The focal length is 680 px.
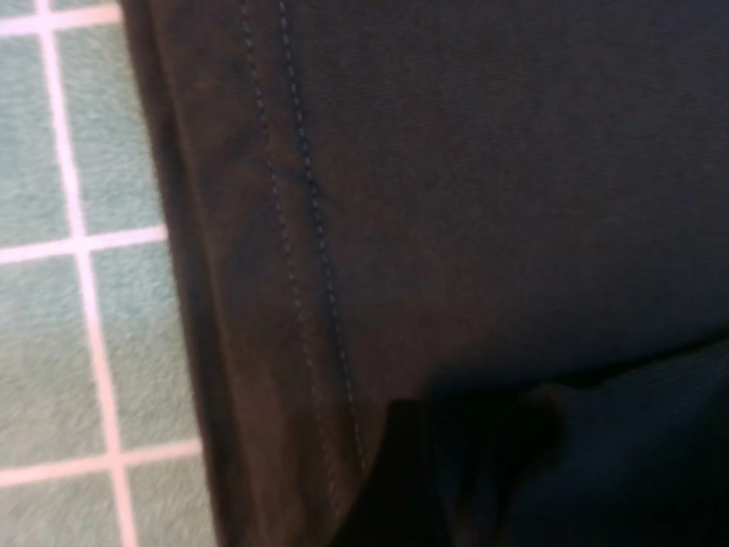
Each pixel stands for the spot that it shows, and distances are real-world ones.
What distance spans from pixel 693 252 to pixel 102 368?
10.8cm

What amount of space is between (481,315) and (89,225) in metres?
0.071

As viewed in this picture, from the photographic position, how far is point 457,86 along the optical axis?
122 millimetres

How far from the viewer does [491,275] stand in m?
0.124

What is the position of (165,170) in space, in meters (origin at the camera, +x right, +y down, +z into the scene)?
(-0.035, -0.018, 0.120)

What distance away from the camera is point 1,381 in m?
0.119

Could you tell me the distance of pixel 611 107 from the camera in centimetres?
12.4

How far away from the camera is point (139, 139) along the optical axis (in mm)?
119

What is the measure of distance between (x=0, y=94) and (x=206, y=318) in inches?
2.04

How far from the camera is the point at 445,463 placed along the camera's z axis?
0.122 metres

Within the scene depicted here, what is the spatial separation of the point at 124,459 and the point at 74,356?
0.80 inches

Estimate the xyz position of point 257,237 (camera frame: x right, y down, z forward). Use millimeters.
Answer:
(-19, -6, 121)

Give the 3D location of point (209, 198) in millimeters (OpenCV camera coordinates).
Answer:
(-27, -13, 120)

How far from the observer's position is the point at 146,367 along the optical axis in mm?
121

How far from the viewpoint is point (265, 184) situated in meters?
0.121

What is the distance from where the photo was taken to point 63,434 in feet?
0.396

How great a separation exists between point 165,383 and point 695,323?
3.80 inches

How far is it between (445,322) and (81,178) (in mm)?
69
